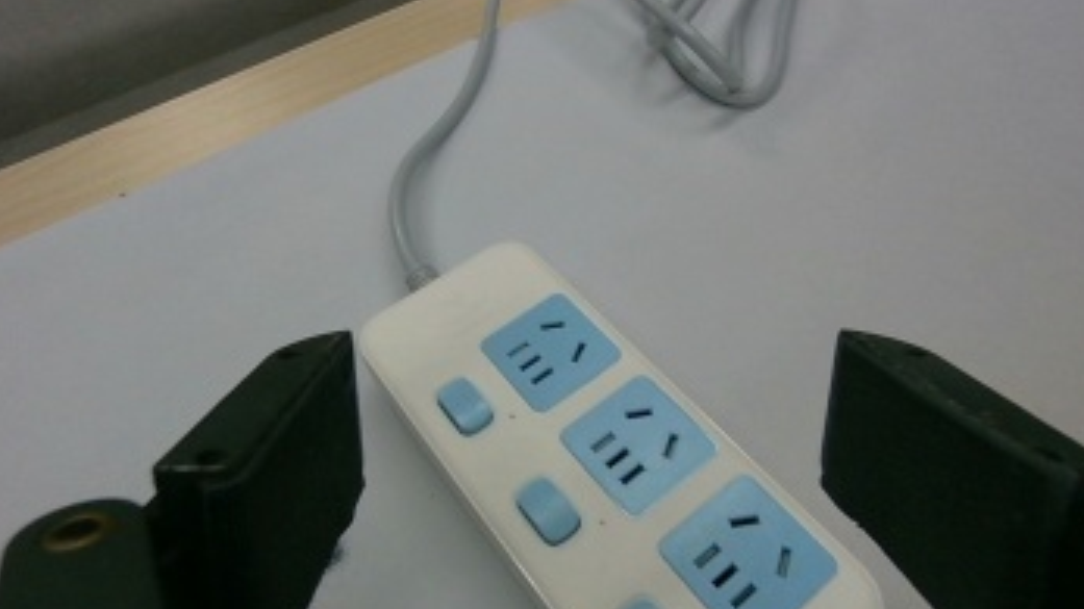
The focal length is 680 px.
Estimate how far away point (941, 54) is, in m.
0.357
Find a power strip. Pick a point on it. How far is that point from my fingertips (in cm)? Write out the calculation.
Where the fingertips would meet: pixel (598, 370), depth ≈ 11.4 cm
Power strip: pixel (707, 598), depth ≈ 17.0 cm
Forward = object depth − fingertip depth = 17.0 − 11.4 = 5.6 cm
Right of the fingertips ≈ 3.2 cm
Down from the fingertips ≈ 6.1 cm
Distance = √(forward² + right² + down²) = √(5.6² + 3.2² + 6.1²) = 8.9 cm
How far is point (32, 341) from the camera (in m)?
0.275
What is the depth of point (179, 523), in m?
0.067
